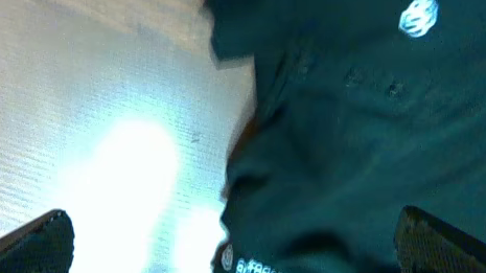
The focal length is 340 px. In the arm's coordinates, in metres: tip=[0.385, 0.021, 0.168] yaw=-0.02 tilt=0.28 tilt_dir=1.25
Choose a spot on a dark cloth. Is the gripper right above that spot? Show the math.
Dark cloth: at (407, 120)
Spot straight below the gripper: (207, 104)
Offset right in the picture ~ 0.163 m
Offset up in the picture ~ -0.013 m
Picture right, in the arm's axes = (cos(yaw), sin(yaw)) = (cos(-0.02), sin(-0.02)) = (1.000, -0.020)
Picture up, in the arm's axes = (-sin(yaw), cos(yaw)) = (0.020, 1.000)
Move = offset right * picture right + offset up * picture up = 0.163 * (1.000, -0.020) + (-0.013) * (0.020, 1.000) = (0.163, -0.016) m
Target = tip + move = (0.385, 0.021) + (0.163, -0.016) = (0.548, 0.005) m
Length of the move = sqrt(0.163**2 + (-0.016)**2) = 0.164 m
Lined up (within 0.02 m)? 0.164 >= 0.02, so no
